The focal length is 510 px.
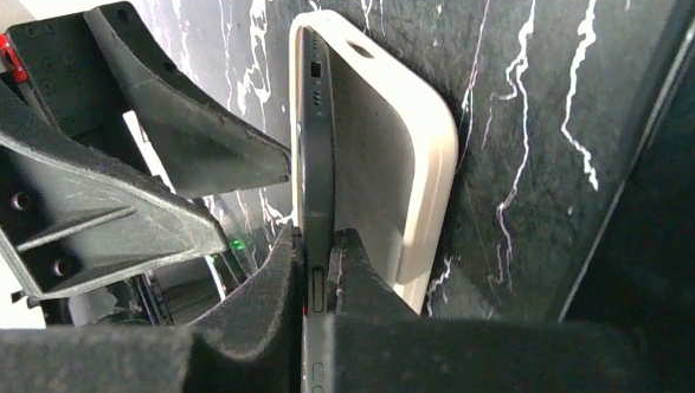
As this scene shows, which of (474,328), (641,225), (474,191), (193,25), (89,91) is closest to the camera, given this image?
(474,328)

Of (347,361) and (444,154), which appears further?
(444,154)

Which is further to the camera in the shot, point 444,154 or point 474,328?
point 444,154

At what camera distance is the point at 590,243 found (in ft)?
0.33

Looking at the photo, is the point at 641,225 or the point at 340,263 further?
the point at 340,263

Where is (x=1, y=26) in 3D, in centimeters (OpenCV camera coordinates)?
(-14.8, -7.2, 21.5)

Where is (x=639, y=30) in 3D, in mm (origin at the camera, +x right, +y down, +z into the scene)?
(45, -26, 77)

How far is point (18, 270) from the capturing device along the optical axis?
19.2 centimetres

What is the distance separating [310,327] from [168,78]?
0.504 feet

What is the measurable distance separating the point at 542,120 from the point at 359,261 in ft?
0.16

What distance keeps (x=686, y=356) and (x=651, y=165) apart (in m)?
0.03

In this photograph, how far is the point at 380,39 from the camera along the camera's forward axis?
14.0 cm

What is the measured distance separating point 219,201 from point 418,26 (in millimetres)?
319

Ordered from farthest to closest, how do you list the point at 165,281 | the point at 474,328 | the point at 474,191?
1. the point at 165,281
2. the point at 474,191
3. the point at 474,328

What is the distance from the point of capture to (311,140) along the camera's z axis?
126 mm

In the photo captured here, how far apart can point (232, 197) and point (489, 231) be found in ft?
0.88

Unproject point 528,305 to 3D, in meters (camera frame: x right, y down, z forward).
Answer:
(0.044, 0.026, 0.124)

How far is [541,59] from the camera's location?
0.314ft

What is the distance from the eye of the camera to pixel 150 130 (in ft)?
0.78

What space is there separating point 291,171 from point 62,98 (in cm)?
10.1

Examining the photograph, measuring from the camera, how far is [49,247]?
196 millimetres

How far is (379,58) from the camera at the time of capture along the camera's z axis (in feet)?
0.43

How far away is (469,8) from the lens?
0.11 m
